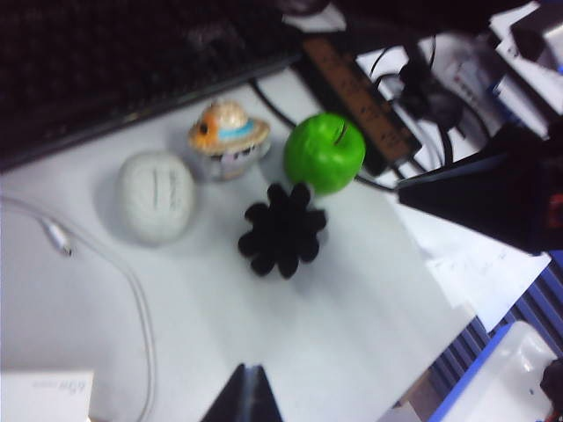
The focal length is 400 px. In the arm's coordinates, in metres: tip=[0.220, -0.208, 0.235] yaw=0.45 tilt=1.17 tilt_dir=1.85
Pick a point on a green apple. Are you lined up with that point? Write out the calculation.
Green apple: at (325, 147)
Spot straight below the gripper: below the image
Error right in the image ≈ 0.102 m
Error up in the image ≈ 0.247 m
Image right, in the arm's axes = (cos(yaw), sin(yaw)) = (cos(0.45), sin(0.45)) = (0.900, 0.435)
Image up, in the arm's axes = (-sin(yaw), cos(yaw)) = (-0.435, 0.900)
Move = error right × image right + error up × image up = 0.102 × (0.900, 0.435) + 0.247 × (-0.435, 0.900) = (-0.016, 0.267) m
Target = tip + move = (0.220, -0.208) + (-0.016, 0.267) = (0.204, 0.059) m
Length of the move = √((-0.016)² + 0.267²) = 0.267 m
Lined up (within 0.02 m)? 0.267 ≥ 0.02, so no
